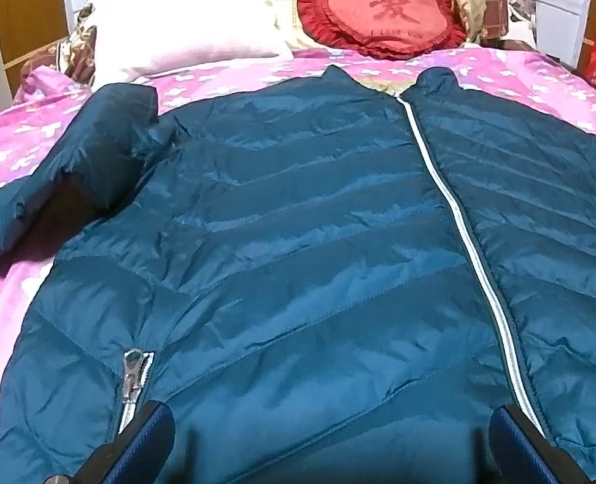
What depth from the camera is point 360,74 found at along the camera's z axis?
1.962 feet

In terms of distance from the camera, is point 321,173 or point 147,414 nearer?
point 147,414

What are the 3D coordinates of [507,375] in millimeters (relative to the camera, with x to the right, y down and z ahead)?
(87, 53, 132)

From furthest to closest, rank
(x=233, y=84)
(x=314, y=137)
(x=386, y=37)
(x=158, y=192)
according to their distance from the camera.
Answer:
(x=386, y=37) → (x=233, y=84) → (x=314, y=137) → (x=158, y=192)

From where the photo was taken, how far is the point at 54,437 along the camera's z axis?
0.125m

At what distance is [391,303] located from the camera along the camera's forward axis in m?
0.169

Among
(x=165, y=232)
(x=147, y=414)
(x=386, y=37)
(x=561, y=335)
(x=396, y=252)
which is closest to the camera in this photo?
(x=147, y=414)

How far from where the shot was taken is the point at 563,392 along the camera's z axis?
0.396 ft

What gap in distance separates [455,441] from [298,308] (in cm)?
9.0

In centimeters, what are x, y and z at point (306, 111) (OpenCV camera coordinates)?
(0.7, -13.6, 37.8)

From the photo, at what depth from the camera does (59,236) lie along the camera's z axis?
25.6cm

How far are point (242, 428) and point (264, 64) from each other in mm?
705

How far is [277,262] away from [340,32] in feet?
2.943

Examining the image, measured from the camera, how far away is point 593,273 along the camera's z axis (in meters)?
0.171

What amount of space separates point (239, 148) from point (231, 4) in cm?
63.3

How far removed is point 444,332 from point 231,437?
9.9cm

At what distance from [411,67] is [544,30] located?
797 millimetres

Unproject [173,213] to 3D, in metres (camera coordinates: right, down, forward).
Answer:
(-0.084, -0.021, 0.247)

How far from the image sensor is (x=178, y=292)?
0.191m

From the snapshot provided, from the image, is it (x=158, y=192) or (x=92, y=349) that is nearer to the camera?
(x=92, y=349)

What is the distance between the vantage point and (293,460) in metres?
0.117

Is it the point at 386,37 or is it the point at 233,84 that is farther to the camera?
the point at 386,37

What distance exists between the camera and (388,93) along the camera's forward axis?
18.14 inches
